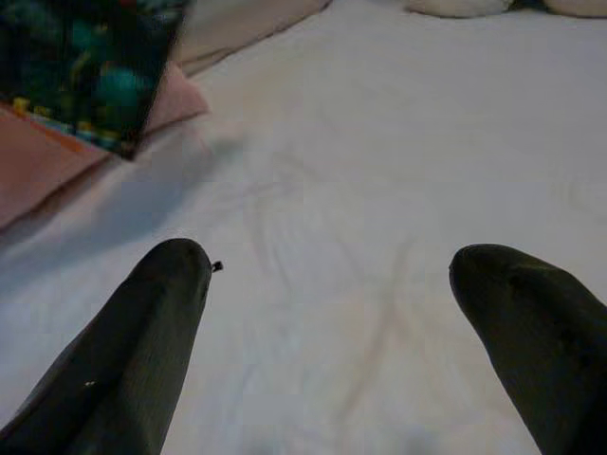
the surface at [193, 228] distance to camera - 0.340 metres
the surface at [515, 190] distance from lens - 0.367 metres
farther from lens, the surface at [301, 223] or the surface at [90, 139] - the surface at [301, 223]
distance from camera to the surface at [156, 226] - 0.345 metres
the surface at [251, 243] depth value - 0.323 metres
